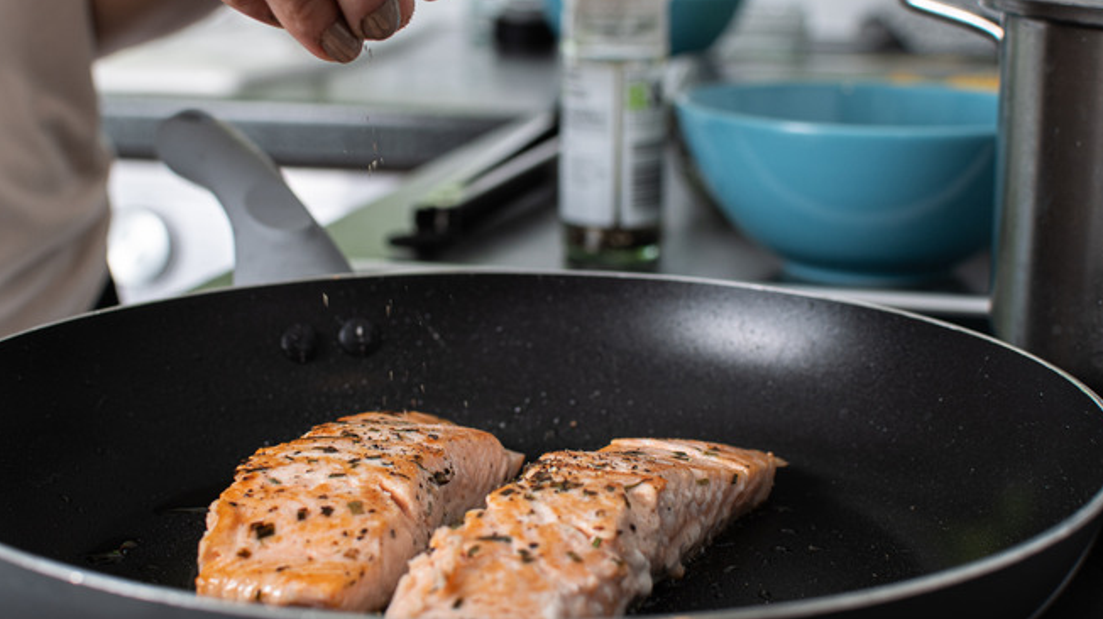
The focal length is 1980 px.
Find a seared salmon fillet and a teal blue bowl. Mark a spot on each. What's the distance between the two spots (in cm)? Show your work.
Seared salmon fillet: pixel (582, 535), depth: about 58.6 cm
Teal blue bowl: pixel (850, 173), depth: about 80.1 cm
Offset across the image: about 17.0 cm
Depth offset = 80.1 - 58.6 = 21.5 cm
Straight-line distance = sqrt(offset across the image^2 + depth offset^2) = sqrt(17.0^2 + 21.5^2) = 27.4 cm
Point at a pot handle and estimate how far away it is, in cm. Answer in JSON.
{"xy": [249, 202], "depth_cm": 72.1}
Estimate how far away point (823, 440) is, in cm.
66.8
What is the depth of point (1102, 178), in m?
0.611
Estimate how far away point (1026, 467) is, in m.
0.603
